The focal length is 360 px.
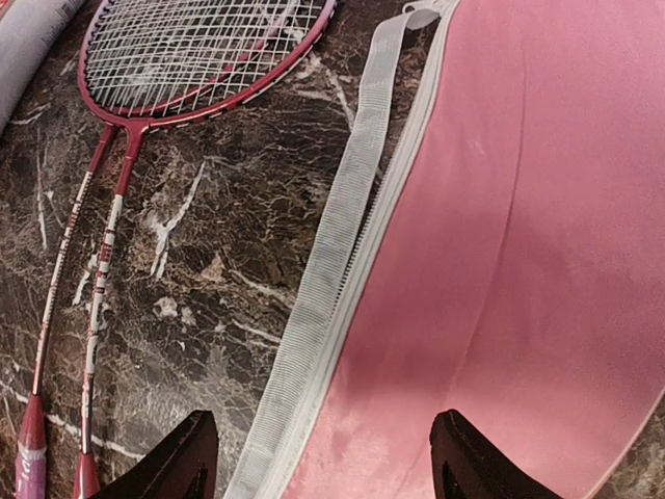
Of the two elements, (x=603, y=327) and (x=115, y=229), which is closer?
(x=603, y=327)

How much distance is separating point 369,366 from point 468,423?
0.066 metres

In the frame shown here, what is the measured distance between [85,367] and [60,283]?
6.9cm

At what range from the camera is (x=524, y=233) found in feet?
0.482

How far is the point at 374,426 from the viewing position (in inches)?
5.55

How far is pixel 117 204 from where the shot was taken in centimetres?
18.0

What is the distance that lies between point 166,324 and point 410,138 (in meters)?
0.156

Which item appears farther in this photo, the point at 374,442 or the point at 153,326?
the point at 153,326

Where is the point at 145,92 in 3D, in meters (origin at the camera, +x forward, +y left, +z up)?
(0.205, 0.120, 0.107)

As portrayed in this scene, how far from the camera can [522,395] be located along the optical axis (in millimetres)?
138

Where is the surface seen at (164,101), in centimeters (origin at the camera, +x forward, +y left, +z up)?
(19.6, 10.0, 9.4)

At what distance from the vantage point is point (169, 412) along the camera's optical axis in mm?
172

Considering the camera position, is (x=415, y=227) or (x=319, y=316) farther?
(x=319, y=316)

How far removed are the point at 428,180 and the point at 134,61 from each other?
0.225m

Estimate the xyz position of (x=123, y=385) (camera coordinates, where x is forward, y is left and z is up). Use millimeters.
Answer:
(179, 119, -80)

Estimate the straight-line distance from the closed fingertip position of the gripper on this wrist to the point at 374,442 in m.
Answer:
0.062

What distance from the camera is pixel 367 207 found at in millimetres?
165

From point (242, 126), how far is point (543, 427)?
22.3 cm

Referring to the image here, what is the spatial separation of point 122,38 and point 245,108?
5.94 inches

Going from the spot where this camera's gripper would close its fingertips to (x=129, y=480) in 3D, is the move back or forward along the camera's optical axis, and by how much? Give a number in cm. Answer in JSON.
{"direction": "back", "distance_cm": 3.6}

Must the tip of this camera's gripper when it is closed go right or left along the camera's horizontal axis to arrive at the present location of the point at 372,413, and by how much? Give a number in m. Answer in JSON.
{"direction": "right", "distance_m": 0.021}

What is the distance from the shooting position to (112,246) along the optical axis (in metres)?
0.180

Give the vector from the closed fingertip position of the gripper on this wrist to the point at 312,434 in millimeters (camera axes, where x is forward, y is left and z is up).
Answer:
(58, 5, -34)

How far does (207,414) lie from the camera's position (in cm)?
8.9

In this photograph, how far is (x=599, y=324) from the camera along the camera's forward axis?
0.458ft
